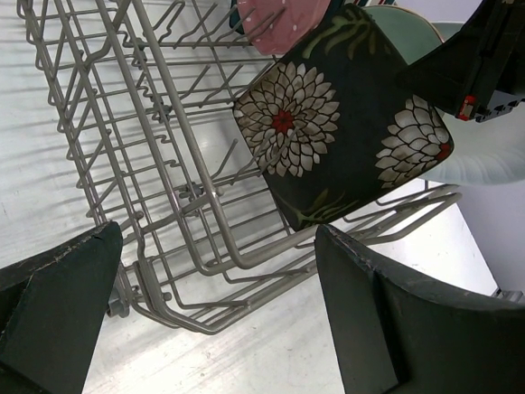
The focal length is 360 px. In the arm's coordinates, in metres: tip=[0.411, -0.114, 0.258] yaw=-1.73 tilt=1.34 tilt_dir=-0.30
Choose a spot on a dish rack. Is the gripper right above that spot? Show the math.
Dish rack: pixel (144, 63)
Where the gripper would land: (146, 268)
Offset right in the image ≈ 0.006 m
Offset up in the image ≈ 0.253 m
Image right, in the arm's axes = (cos(yaw), sin(yaw)) = (cos(-1.73), sin(-1.73)) = (-0.159, -0.987)
Image up, in the arm's axes = (-sin(yaw), cos(yaw)) = (0.987, -0.159)
Move = offset right * image right + offset up * image up = 0.006 * (-0.159, -0.987) + 0.253 * (0.987, -0.159) = (0.249, -0.046) m
Target = tip + move = (0.411, -0.114) + (0.249, -0.046) = (0.660, -0.160) m
Length of the move = sqrt(0.249^2 + (-0.046)^2) = 0.253 m
Lined up (within 0.02 m)? 0.253 >= 0.02, so no
